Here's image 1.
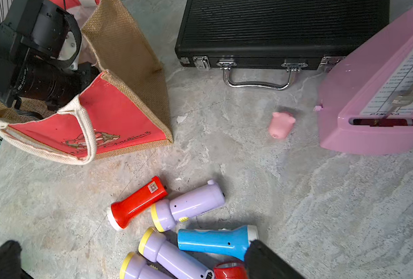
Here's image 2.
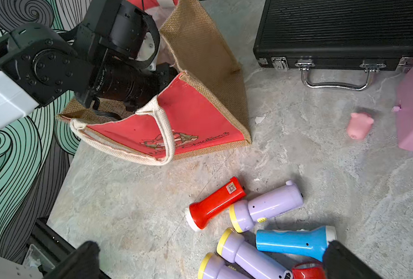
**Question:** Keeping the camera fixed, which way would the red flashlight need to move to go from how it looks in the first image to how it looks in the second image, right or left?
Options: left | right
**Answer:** right

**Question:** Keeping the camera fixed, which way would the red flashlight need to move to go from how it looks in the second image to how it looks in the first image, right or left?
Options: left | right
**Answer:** left

